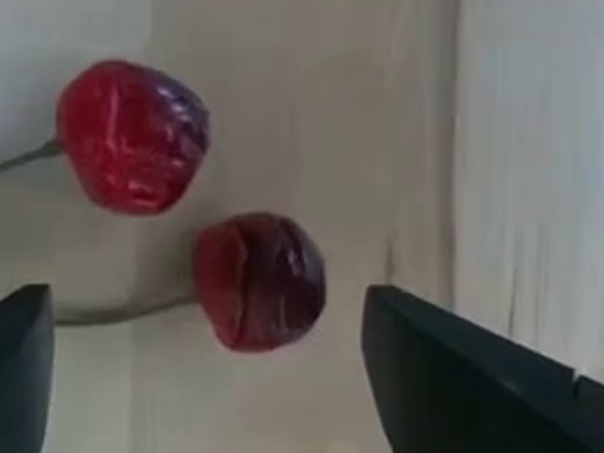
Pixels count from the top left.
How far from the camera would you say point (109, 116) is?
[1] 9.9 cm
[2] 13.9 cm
[1] 9.9 cm
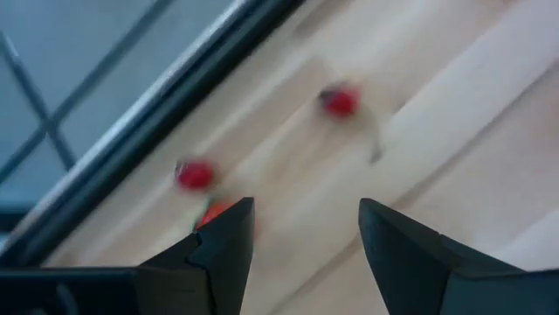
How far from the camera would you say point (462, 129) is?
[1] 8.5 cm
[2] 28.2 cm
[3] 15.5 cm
[3] 15.5 cm
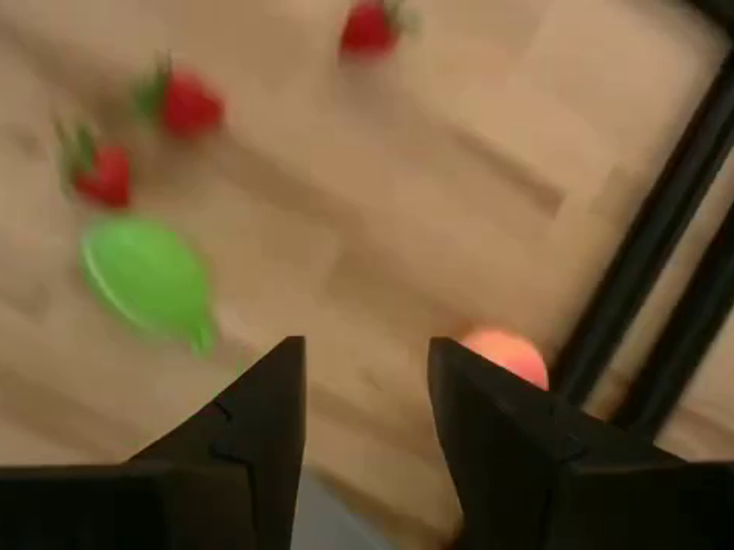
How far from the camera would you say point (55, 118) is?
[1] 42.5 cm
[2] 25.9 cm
[2] 25.9 cm
